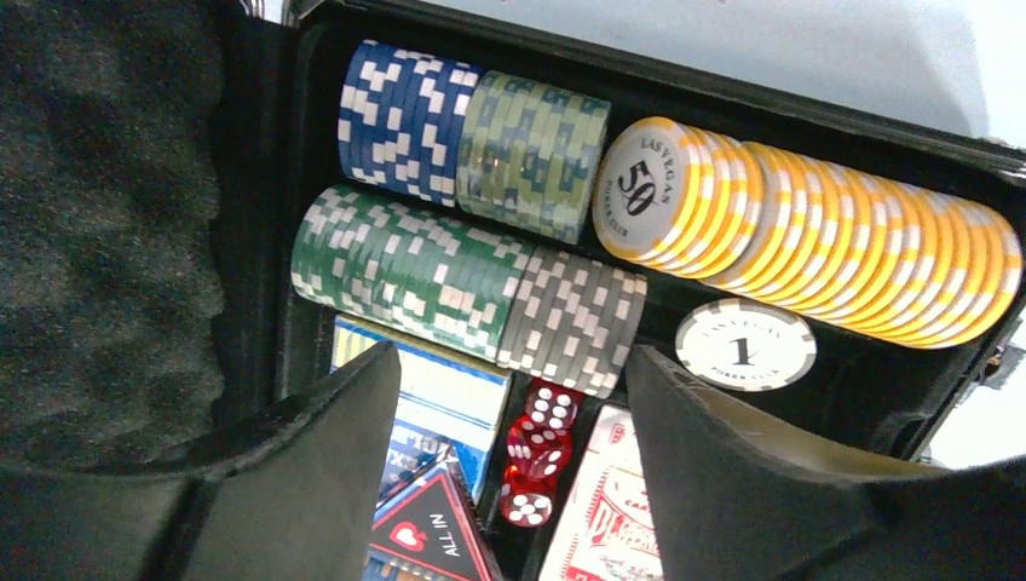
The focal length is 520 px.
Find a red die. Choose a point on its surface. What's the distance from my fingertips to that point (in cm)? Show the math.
Where the fingertips would meet: at (508, 353), depth ≈ 14.9 cm
Red die: at (525, 495), depth ≈ 18.9 cm
Forward = object depth − fingertip depth = 18.9 − 14.9 = 4.0 cm
Right of the fingertips ≈ 0.6 cm
Down from the fingertips ≈ 5.6 cm
Straight-line distance = √(forward² + right² + down²) = √(4.0² + 0.6² + 5.6²) = 6.9 cm
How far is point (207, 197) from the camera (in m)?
0.155
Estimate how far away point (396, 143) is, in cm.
13.6
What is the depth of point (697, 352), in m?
0.166
